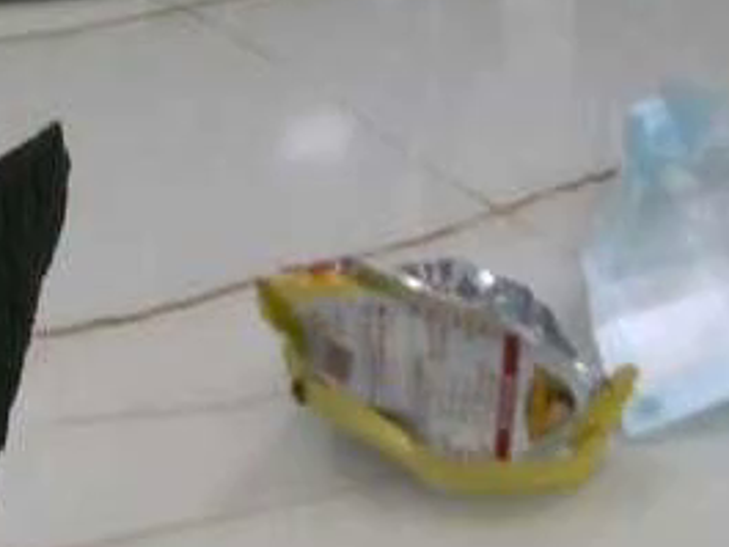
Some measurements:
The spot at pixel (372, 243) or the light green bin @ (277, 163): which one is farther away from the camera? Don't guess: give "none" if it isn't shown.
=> none
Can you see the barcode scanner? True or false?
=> False
Give a pixel on a yellow foil wrapper, and its distance along the optical axis in m. Don't guess: give "none" if it isn't shown.
=> (441, 372), 0.260 metres
